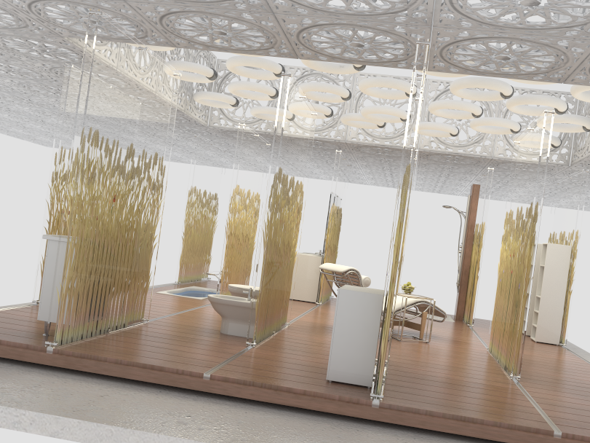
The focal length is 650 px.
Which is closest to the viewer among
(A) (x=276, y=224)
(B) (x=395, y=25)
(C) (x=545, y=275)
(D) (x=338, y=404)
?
(D) (x=338, y=404)

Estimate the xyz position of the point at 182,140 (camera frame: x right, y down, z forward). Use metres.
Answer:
(-2.37, -1.71, 13.80)

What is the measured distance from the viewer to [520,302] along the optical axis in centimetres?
607

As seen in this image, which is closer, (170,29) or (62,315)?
(62,315)

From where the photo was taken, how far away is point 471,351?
760cm

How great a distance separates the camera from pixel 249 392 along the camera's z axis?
4.64 metres

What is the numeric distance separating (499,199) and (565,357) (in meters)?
9.59

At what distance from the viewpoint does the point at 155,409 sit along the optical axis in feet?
14.0

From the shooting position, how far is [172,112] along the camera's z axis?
6660 millimetres

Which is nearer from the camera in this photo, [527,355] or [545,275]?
[527,355]

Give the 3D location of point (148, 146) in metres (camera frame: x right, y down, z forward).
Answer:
(-1.39, -0.71, 6.18)

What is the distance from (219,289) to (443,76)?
14.6ft

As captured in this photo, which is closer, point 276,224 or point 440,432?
point 440,432

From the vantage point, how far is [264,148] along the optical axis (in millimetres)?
10748

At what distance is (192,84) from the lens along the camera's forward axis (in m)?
10.5

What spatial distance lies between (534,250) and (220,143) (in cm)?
854

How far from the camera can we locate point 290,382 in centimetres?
479

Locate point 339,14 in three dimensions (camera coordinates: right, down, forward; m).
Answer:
(0.34, -1.56, 4.92)

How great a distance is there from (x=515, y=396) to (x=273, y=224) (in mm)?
2647

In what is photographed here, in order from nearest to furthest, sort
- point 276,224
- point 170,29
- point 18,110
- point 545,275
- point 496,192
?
point 170,29, point 276,224, point 545,275, point 18,110, point 496,192

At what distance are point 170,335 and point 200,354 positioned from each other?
32.2 inches

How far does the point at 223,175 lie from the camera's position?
13.0 meters

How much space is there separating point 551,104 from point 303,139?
298 centimetres
